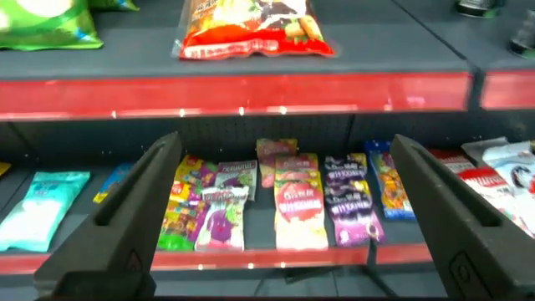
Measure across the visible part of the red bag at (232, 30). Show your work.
Physical size ≈ 17.1 cm
Opposite edges: (179, 30), (321, 30)
Size in the image = 321 - 179 = 142 px
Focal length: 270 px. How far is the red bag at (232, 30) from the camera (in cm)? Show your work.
Distance from the camera = focal length * physical size / size in the image = 270 * 17.1 / 142 = 32.5 cm
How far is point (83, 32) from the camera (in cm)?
34.3
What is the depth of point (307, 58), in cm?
31.3
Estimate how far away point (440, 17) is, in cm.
41.6
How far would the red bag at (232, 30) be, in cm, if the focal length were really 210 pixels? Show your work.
Distance from the camera = focal length * physical size / size in the image = 210 * 17.1 / 142 = 25.3 cm
